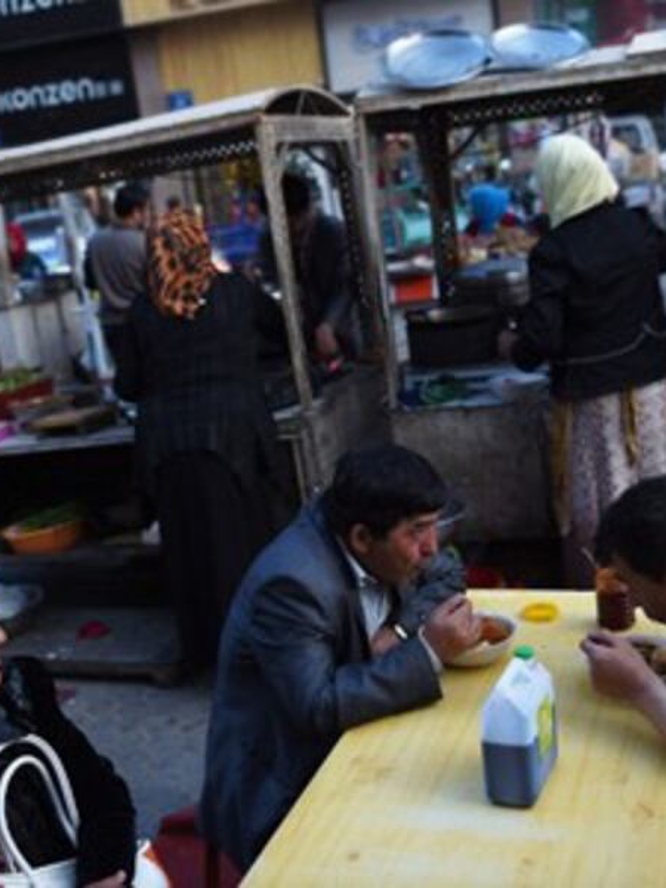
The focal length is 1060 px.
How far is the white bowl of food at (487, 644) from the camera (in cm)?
248.6
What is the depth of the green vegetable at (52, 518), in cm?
543.4
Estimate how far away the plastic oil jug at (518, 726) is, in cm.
186.7
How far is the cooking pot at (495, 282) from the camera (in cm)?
560.5
